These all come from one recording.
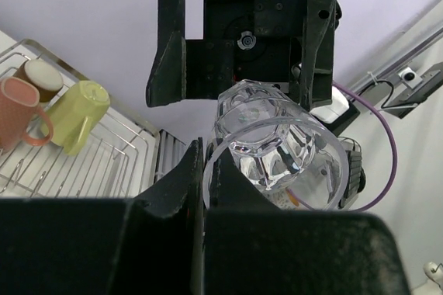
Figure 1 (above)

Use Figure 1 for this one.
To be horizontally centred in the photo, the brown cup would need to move right.
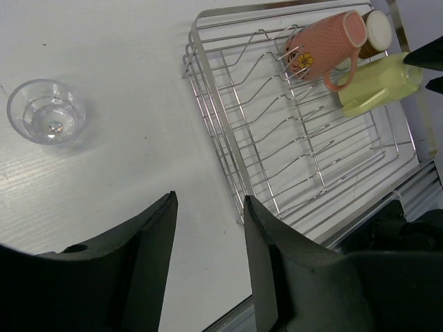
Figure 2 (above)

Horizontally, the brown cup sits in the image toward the right.
